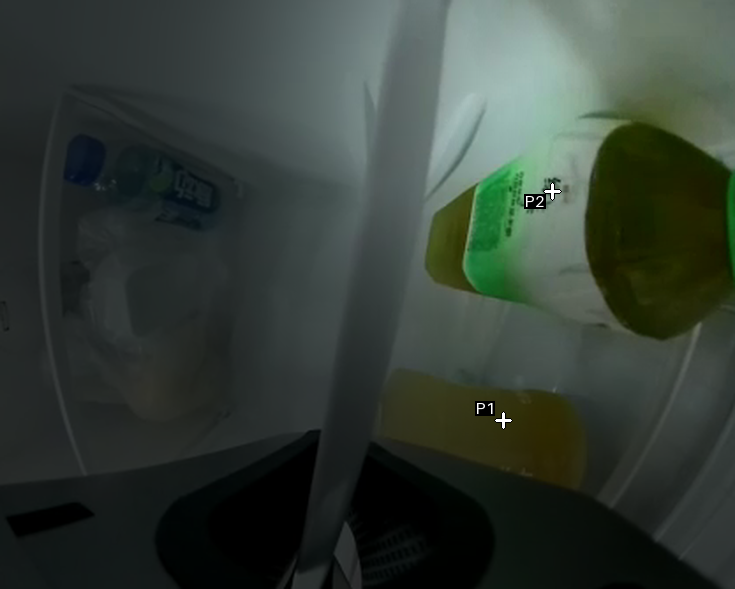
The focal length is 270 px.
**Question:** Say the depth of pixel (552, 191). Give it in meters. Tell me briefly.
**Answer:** 0.091 meters.

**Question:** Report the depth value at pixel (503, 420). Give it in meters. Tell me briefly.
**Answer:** Its depth is about 0.161 meters.

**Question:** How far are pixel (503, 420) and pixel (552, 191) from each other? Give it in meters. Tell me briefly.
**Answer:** My estimate is 0.142 meters.

